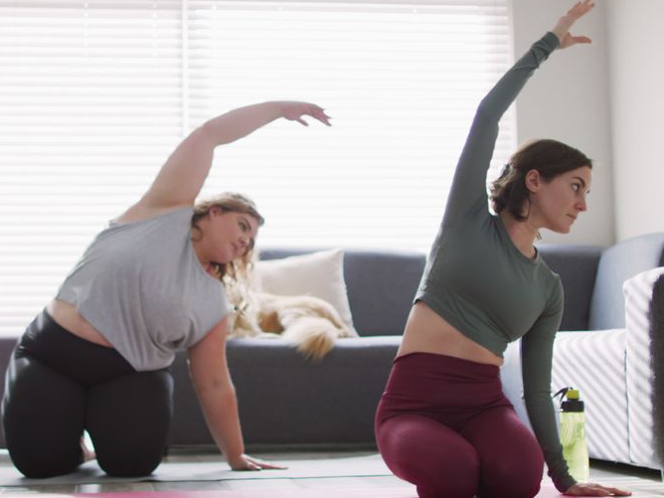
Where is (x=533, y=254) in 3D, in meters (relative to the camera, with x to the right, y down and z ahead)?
(0.44, 0.01, 2.37)

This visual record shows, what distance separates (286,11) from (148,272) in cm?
261

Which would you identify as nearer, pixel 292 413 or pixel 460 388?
pixel 460 388

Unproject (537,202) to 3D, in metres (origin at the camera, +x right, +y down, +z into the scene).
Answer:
(0.44, -0.10, 2.31)

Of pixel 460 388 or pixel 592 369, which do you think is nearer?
pixel 460 388

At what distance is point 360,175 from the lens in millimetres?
5008

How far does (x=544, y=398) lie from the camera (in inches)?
91.0

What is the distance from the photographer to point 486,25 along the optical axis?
515 cm

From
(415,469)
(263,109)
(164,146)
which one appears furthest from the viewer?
(164,146)

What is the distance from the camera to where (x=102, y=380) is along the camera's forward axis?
2.86 m

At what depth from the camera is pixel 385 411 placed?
233cm

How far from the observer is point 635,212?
4855 mm

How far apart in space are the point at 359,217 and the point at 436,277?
2681 millimetres

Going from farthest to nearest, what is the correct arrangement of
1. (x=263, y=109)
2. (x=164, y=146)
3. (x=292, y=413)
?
(x=164, y=146) > (x=292, y=413) > (x=263, y=109)

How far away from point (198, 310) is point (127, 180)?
7.00 feet

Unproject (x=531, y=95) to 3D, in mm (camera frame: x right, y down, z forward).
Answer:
(933, -718, 5054)

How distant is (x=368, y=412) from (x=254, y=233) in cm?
134

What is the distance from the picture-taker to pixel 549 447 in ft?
7.55

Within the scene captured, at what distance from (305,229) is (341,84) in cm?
72

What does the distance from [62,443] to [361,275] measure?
6.64ft

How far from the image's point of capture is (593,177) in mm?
5044

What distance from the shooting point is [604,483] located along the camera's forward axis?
9.21 ft
